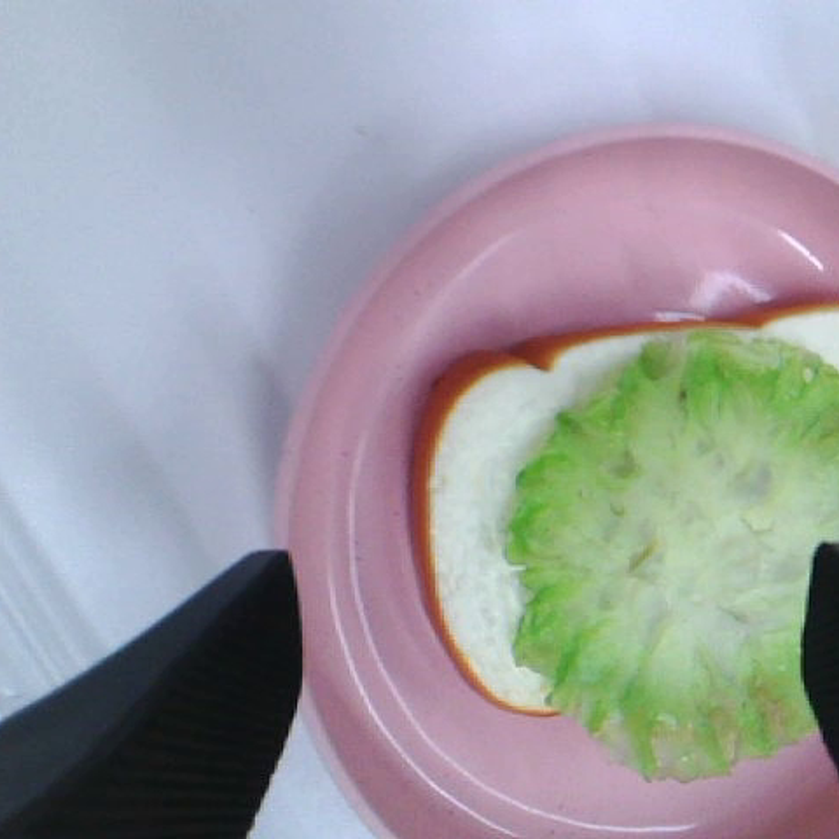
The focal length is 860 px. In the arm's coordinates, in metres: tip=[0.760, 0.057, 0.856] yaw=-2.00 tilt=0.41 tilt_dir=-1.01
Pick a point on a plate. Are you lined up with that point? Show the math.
Plate: at (630, 226)
Going straight down, the gripper lands at: (451, 498)
Gap right in the picture ≈ 0.051 m
Gap up in the picture ≈ 0.073 m
Picture right, in the arm's axes = (cos(yaw), sin(yaw)) = (cos(-2.00), sin(-2.00)) = (-0.416, -0.909)
Picture up, in the arm's axes = (-sin(yaw), cos(yaw)) = (0.909, -0.416)
Move = gap right · picture right + gap up · picture up = 0.051 · (-0.416, -0.909) + 0.073 · (0.909, -0.416) = (0.045, -0.077) m
Goal = tip + move = (0.760, 0.057) + (0.045, -0.077) = (0.805, -0.020) m
Length of the move = √(0.045² + (-0.077)²) = 0.089 m
Lined up (within 0.02 m)? 0.089 ≥ 0.02, so no
